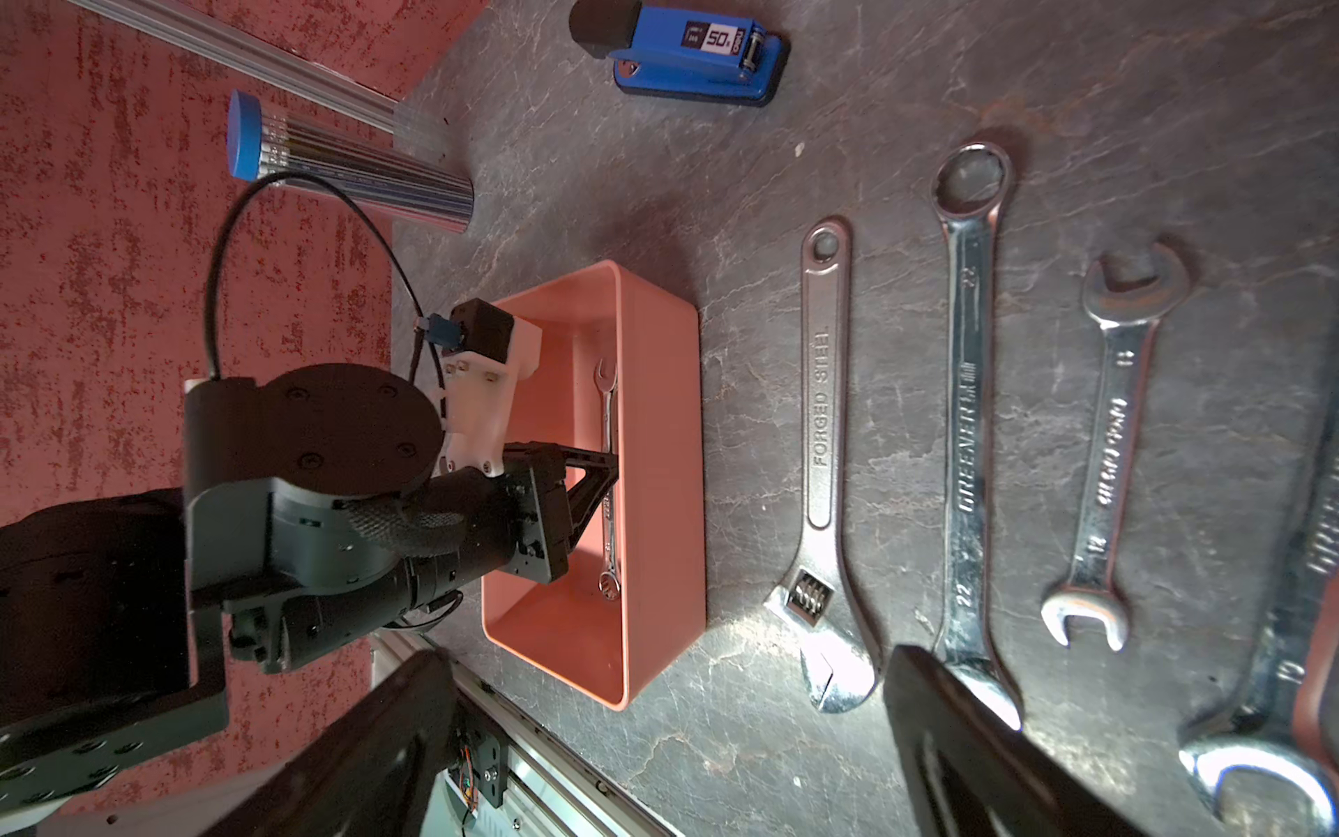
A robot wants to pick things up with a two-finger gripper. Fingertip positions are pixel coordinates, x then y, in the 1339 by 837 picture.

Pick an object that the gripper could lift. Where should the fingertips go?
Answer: [[789, 460], [868, 459]]

